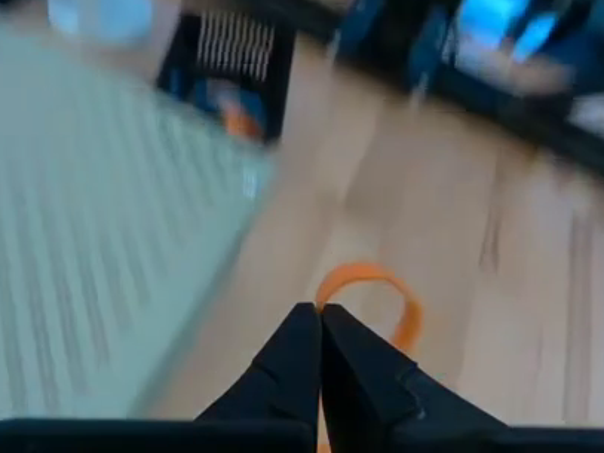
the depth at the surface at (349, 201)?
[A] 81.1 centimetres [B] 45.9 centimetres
[B] 45.9 centimetres
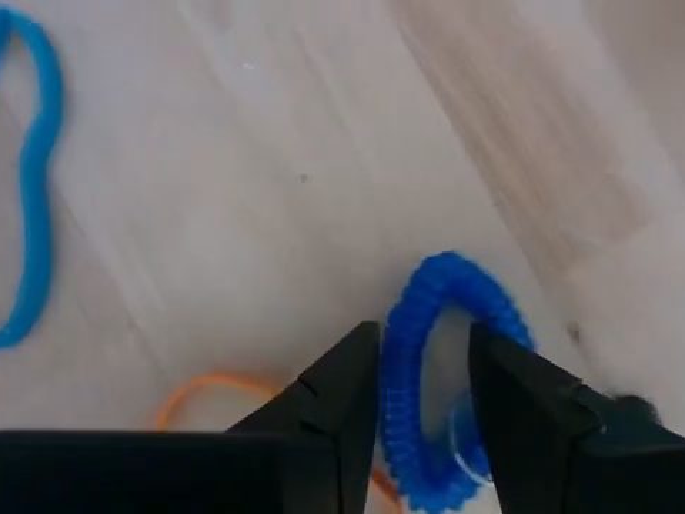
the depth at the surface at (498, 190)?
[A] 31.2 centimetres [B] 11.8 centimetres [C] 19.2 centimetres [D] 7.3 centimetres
[B] 11.8 centimetres
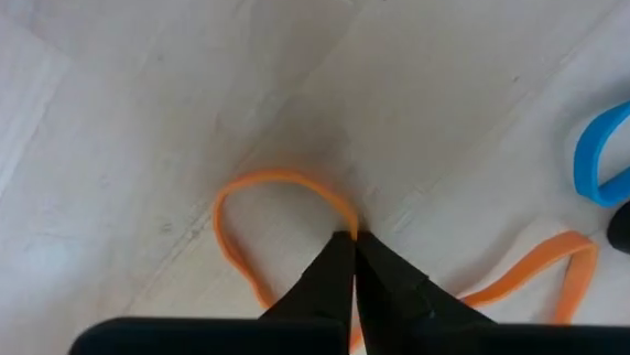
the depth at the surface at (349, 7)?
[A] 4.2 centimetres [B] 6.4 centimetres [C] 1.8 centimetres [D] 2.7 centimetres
[B] 6.4 centimetres
